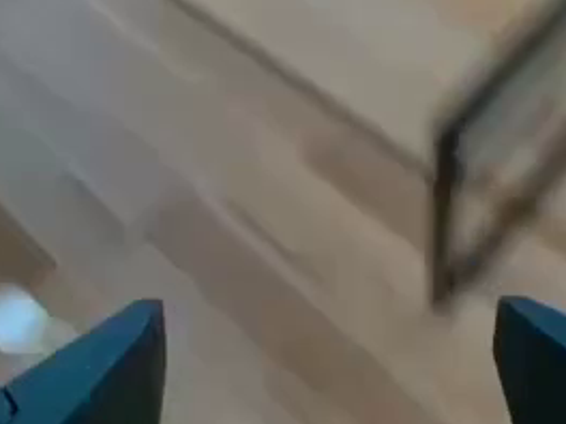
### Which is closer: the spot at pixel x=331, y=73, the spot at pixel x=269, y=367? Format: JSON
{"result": "spot at pixel x=331, y=73"}

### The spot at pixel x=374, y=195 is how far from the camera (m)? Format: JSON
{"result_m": 0.384}

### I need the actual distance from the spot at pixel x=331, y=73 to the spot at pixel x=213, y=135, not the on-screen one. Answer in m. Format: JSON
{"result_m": 0.180}

